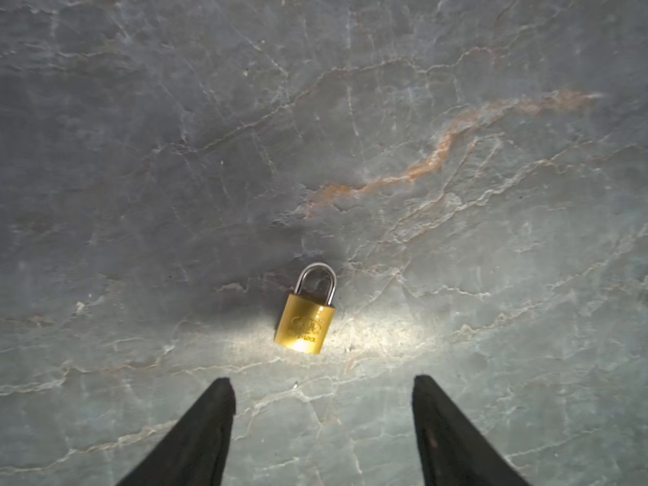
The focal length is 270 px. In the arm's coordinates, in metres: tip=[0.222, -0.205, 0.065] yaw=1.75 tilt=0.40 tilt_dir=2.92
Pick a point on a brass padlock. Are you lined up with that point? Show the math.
Brass padlock: pixel (305, 312)
Where the gripper would land: (301, 340)
Offset right in the picture ≈ 0.002 m
Offset up in the picture ≈ 0.014 m
Picture right, in the arm's axes = (cos(yaw), sin(yaw)) = (cos(1.75), sin(1.75)) = (-0.178, 0.984)
Picture up, in the arm's axes = (-sin(yaw), cos(yaw)) = (-0.984, -0.178)
Move = offset right × picture right + offset up × picture up = 0.002 × (-0.178, 0.984) + 0.014 × (-0.984, -0.178) = (-0.014, -0.001) m
Target = tip + move = (0.222, -0.205) + (-0.014, -0.001) = (0.208, -0.206) m
Length of the move = √((-0.014)² + (-0.001)²) = 0.014 m
Lined up (within 0.02 m)? 0.014 < 0.02, so yes
